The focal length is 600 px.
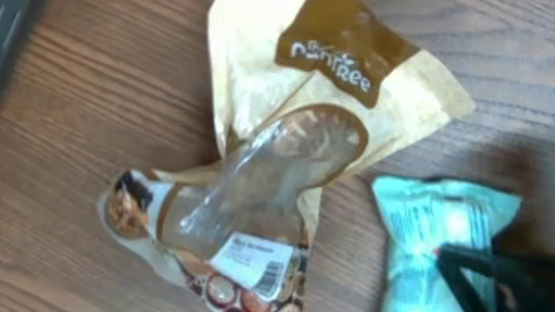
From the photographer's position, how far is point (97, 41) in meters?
0.399

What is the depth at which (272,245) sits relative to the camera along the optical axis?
1.125 ft

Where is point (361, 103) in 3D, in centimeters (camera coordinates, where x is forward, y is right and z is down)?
(33.4, 4.6, -2.9)

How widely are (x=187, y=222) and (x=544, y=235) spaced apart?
22.1 cm

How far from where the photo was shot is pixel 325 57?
0.324 m

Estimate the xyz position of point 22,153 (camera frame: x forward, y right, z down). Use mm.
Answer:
(409, -180, -2)

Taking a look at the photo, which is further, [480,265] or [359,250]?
[359,250]

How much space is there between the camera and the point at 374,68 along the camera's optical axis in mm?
332

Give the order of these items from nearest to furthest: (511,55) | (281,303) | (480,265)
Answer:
(480,265) → (281,303) → (511,55)

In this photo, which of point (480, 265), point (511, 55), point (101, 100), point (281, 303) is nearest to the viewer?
point (480, 265)

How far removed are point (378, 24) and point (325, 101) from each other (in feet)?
0.186

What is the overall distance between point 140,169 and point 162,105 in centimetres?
4.6

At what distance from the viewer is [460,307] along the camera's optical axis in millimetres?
332

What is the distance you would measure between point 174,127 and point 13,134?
0.118 meters

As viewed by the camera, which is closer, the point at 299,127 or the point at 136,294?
the point at 299,127

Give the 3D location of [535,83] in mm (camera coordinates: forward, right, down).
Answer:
(374, 158, -45)

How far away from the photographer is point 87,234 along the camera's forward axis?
16.05 inches

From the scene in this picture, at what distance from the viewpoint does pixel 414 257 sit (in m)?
0.353

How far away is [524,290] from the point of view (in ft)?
0.931

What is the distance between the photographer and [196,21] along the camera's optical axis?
0.392 metres

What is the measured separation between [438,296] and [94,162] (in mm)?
237

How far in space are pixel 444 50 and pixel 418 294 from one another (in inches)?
5.91

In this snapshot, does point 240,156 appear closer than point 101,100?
Yes
